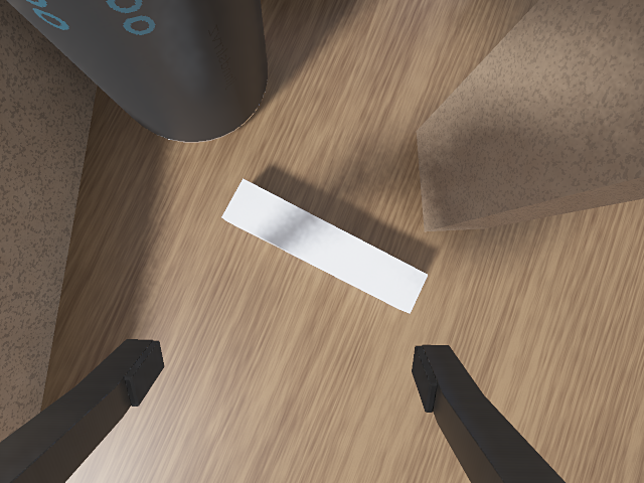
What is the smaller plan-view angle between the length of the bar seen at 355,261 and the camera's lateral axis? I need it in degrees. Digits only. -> 27
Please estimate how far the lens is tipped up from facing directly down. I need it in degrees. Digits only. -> 7
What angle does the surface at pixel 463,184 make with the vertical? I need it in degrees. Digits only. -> 0
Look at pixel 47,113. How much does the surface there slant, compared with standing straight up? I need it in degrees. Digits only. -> 0
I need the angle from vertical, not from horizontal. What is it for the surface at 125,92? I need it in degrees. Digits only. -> 0
